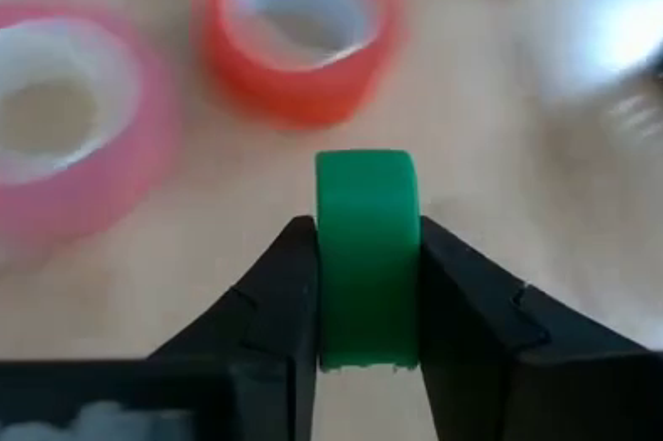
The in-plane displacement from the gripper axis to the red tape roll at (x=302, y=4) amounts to 1.7 cm left and 3.8 cm up.
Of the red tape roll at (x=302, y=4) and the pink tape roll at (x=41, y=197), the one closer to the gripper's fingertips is the pink tape roll.
